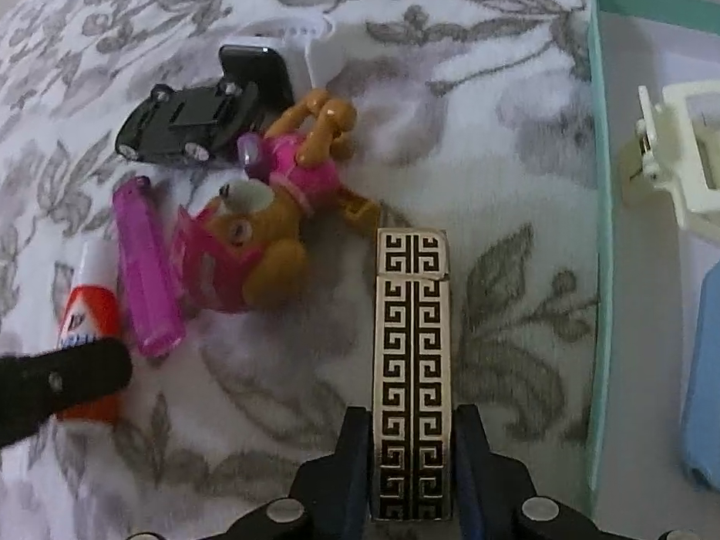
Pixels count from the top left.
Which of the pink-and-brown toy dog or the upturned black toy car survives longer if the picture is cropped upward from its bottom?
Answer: the upturned black toy car
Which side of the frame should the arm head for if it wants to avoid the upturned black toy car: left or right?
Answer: right
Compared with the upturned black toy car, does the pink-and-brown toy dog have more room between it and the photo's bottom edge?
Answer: no
